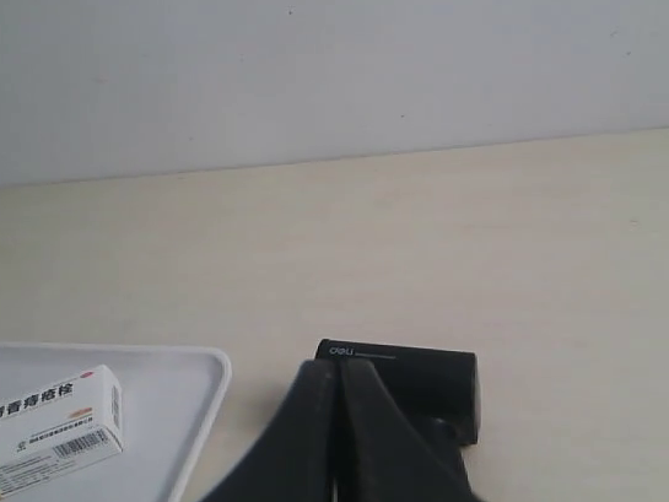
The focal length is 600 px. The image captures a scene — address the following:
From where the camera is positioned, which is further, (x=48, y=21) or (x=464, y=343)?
(x=48, y=21)

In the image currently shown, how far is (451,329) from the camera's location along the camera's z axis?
442 mm

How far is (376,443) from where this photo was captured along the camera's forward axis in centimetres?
8.6

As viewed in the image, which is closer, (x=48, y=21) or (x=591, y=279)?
(x=591, y=279)

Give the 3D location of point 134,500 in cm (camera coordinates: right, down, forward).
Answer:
(-12.7, 15.8, 39.0)

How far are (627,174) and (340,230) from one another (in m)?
0.259

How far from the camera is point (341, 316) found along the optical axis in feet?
1.562

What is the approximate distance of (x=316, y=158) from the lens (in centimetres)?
67.2

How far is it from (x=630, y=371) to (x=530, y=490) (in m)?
0.105

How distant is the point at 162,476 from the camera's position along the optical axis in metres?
0.398

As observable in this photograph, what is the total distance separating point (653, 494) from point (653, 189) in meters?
0.280

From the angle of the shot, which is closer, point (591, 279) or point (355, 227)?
point (591, 279)

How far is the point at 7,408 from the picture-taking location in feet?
1.409

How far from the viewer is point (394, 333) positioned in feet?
1.478

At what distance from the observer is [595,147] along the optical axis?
57.8cm

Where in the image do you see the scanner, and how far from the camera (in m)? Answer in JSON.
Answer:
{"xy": [421, 381], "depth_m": 0.335}

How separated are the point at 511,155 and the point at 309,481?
1.858 ft

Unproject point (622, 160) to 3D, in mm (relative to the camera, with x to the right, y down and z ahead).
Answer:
(263, -83, 554)
